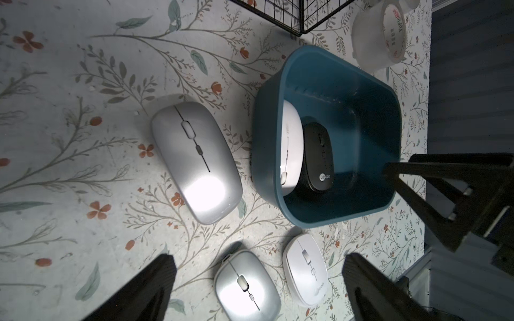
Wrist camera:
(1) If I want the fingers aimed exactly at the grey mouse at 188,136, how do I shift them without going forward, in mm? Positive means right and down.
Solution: [-58, -36]
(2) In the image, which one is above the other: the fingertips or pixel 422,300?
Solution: the fingertips
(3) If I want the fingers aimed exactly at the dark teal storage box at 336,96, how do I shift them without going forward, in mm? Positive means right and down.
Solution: [120, -47]
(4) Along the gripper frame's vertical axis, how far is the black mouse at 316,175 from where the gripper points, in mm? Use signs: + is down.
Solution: 31
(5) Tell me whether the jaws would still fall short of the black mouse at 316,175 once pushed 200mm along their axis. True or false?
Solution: false
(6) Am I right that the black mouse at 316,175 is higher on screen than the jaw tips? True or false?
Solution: true
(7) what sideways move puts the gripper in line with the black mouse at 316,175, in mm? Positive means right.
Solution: 76
